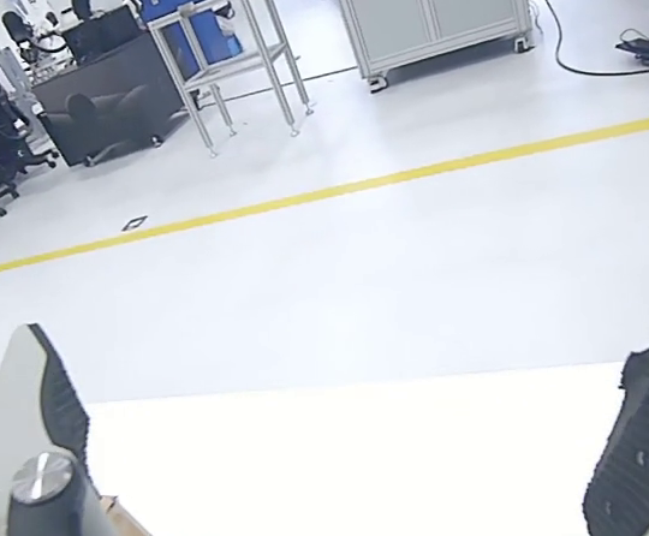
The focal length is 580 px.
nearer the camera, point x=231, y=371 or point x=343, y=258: Point x=231, y=371.
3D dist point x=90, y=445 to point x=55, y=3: 4.76 m.
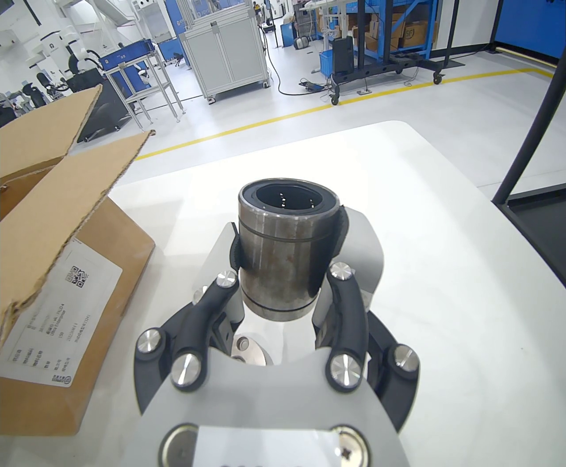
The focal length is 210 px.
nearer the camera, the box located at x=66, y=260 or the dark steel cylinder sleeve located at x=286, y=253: The dark steel cylinder sleeve.
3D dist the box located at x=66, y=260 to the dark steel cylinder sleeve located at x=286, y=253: 0.23 m.
